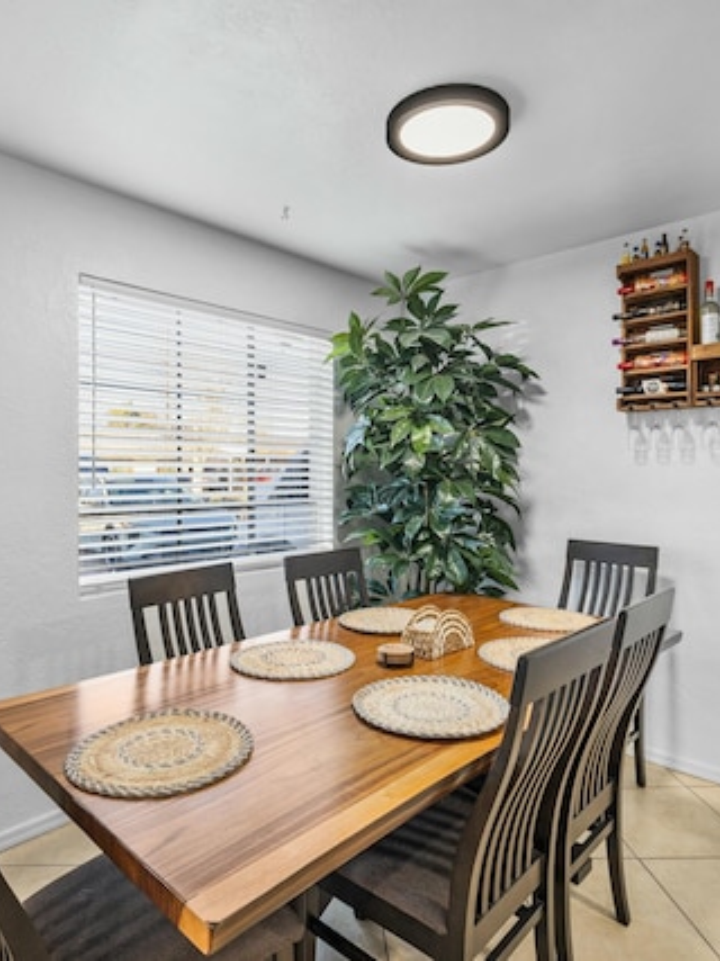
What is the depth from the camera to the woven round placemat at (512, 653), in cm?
191.1
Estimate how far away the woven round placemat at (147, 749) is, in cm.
124.2
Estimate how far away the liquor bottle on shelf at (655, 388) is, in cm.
275.1
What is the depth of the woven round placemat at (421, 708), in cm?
147.3
